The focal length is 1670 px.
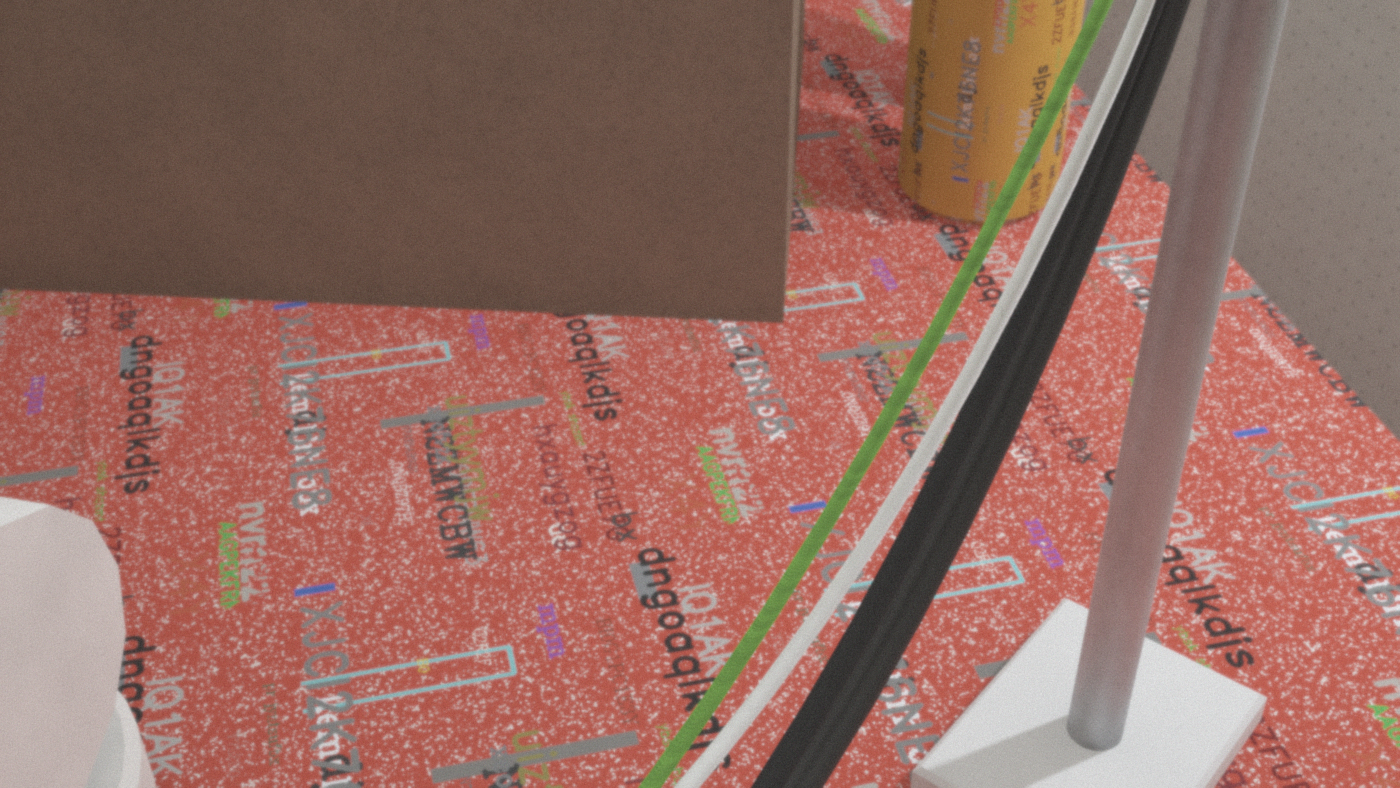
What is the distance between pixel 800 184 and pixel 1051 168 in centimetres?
12.4

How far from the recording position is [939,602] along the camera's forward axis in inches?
23.74

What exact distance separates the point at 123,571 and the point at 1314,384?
0.49 meters

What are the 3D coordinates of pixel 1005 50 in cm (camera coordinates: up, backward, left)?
(15.3, -74.2, -13.6)

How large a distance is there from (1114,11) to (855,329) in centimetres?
69.7

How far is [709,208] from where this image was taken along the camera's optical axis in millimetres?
708

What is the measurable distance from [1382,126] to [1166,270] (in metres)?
0.66

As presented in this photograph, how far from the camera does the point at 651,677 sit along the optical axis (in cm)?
57.5

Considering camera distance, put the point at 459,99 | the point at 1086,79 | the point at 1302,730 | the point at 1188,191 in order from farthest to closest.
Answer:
the point at 1086,79
the point at 459,99
the point at 1302,730
the point at 1188,191

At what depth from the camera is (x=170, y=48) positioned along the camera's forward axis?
682mm

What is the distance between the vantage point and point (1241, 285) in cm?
76.3

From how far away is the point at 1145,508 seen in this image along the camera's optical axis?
1.530 ft

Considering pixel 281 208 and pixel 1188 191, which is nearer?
pixel 1188 191

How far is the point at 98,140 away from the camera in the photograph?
2.337 feet

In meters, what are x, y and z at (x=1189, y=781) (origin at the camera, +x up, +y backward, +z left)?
(-0.121, -0.520, -0.153)

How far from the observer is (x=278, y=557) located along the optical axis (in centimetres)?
62.4

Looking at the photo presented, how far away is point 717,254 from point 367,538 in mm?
198

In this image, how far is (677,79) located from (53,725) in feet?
1.14

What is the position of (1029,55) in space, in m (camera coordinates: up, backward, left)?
(0.151, -0.745, -0.147)

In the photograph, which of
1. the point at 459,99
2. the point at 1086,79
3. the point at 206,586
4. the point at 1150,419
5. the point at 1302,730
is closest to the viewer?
the point at 1150,419

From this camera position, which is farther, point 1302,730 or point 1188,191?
point 1302,730

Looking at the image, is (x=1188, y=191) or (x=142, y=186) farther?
(x=142, y=186)

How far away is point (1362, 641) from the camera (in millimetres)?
587
